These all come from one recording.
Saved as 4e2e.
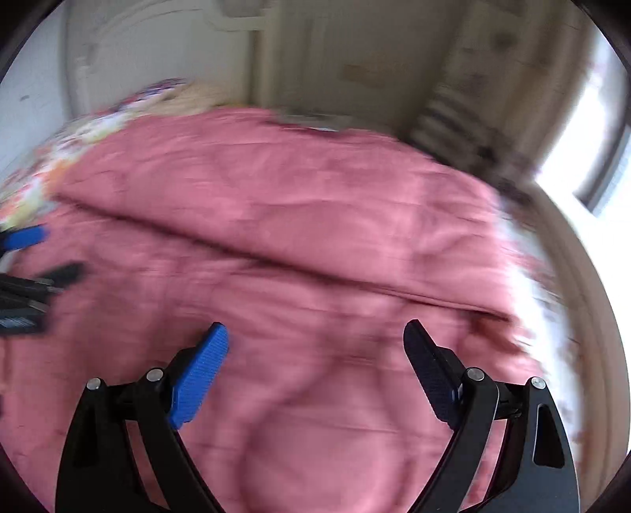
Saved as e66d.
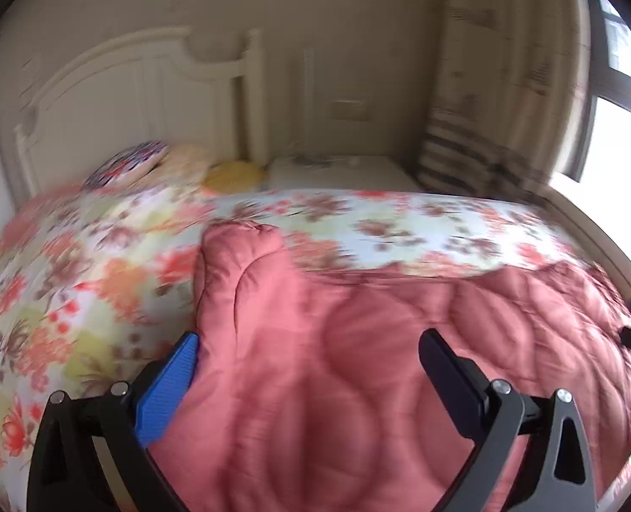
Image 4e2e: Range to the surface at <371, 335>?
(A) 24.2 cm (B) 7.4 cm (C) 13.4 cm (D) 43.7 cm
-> (C)
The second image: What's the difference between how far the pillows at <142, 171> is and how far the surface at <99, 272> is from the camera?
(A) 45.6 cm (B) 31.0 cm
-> (A)
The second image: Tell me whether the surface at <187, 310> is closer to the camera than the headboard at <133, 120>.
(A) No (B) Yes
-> (B)
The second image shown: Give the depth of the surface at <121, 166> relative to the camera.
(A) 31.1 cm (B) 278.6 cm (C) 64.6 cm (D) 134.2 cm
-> (C)
